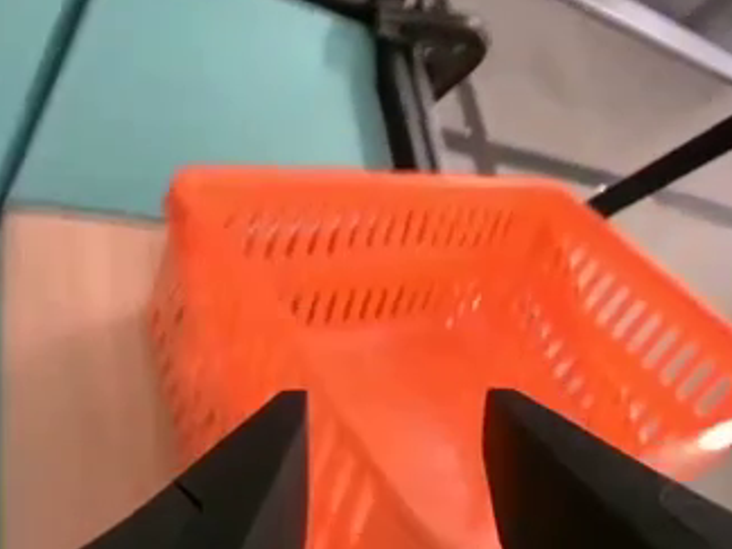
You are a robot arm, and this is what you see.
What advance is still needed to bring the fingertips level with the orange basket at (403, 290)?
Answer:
13.2cm.
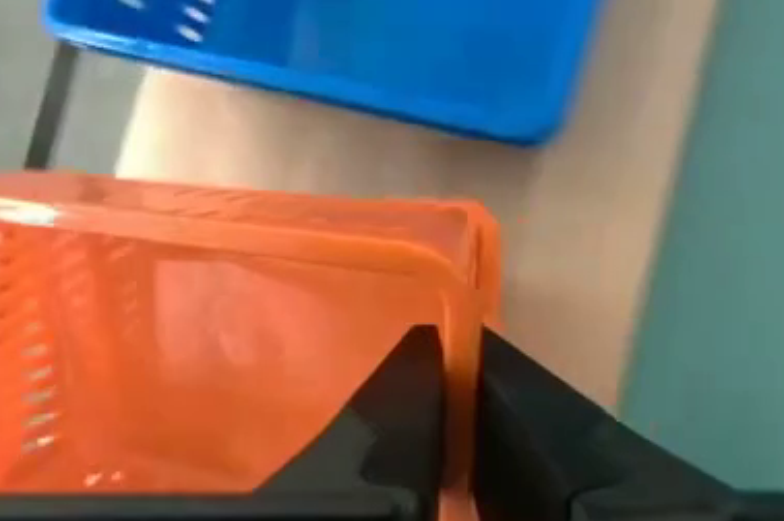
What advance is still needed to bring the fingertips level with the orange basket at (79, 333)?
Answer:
6.0cm.
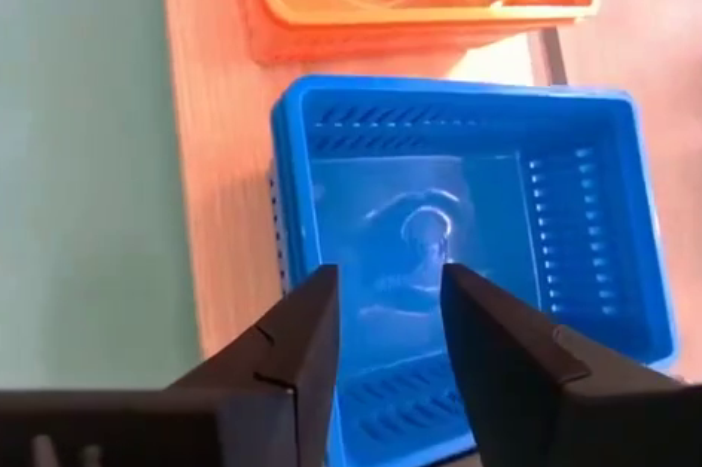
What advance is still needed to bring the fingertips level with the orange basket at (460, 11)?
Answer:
9.7cm.
